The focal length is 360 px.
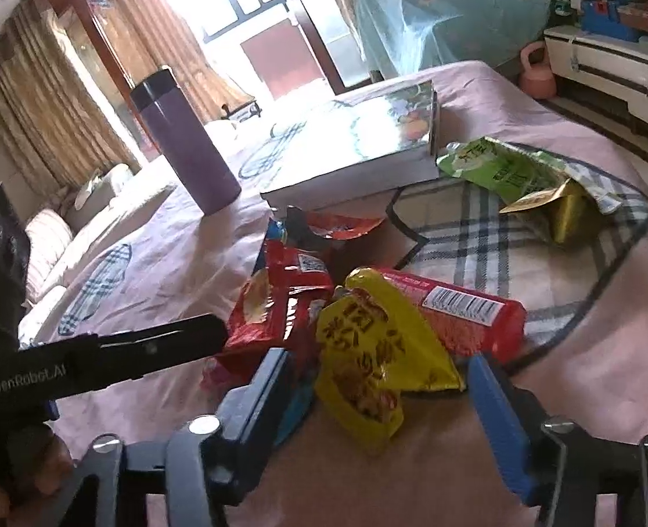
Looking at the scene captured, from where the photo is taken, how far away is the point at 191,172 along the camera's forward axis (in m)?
0.419

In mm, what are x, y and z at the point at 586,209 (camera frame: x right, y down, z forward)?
(130, -28, 142)

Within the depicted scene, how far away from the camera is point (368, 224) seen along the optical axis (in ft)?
0.790

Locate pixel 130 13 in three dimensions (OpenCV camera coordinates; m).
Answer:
(-2.065, -2.440, 2.541)

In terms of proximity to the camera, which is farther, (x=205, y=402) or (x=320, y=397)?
(x=205, y=402)

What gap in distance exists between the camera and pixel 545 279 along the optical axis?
6.03 inches

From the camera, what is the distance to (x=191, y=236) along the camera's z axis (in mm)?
420

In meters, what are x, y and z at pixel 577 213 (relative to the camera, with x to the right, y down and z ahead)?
(0.124, -0.025, 0.144)

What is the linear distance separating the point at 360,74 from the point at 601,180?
236.2cm

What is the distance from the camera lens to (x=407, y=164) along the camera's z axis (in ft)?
0.860

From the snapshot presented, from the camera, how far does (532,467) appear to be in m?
0.060

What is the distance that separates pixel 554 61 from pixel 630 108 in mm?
442

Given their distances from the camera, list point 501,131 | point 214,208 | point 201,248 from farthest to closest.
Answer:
point 214,208 > point 201,248 > point 501,131

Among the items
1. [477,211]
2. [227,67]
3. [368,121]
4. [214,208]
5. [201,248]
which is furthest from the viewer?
[227,67]

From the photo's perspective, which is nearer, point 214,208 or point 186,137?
point 186,137

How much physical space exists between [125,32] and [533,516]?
412.4cm

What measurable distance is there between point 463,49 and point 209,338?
1.442 metres

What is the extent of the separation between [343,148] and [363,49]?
1.990m

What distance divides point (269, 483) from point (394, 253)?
0.510ft

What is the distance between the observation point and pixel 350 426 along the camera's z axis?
149 millimetres

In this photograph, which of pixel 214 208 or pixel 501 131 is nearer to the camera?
pixel 501 131

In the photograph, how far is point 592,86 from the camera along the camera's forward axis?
906 millimetres

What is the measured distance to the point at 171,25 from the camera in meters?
2.773
